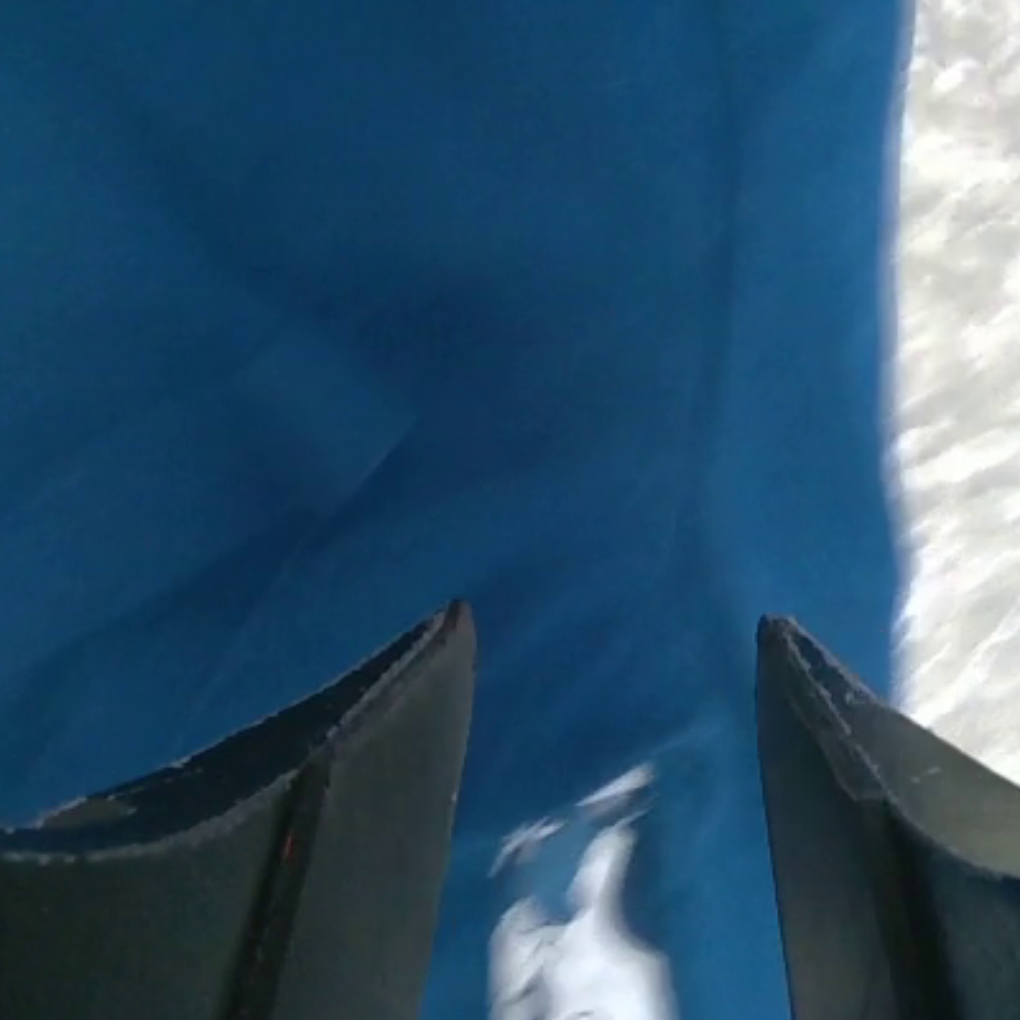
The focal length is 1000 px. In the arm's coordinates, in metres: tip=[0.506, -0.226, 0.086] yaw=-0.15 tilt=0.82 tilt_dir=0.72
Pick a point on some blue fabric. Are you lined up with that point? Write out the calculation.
Blue fabric: pixel (335, 266)
Where the gripper would land if lowered vertically: (469, 543)
Error right in the picture ≈ -0.022 m
Error up in the picture ≈ 0.051 m
Picture right, in the arm's axes = (cos(yaw), sin(yaw)) = (cos(-0.15), sin(-0.15)) = (0.989, -0.149)
Picture up, in the arm's axes = (-sin(yaw), cos(yaw)) = (0.149, 0.989)
Move = error right · picture right + error up · picture up = -0.022 · (0.989, -0.149) + 0.051 · (0.149, 0.989) = (-0.014, 0.054) m
New position = tip + move = (0.506, -0.226) + (-0.014, 0.054) = (0.492, -0.172) m
Distance to move = √((-0.014)² + 0.054²) = 0.056 m
Lined up (within 0.02 m)? 0.056 ≥ 0.02, so no
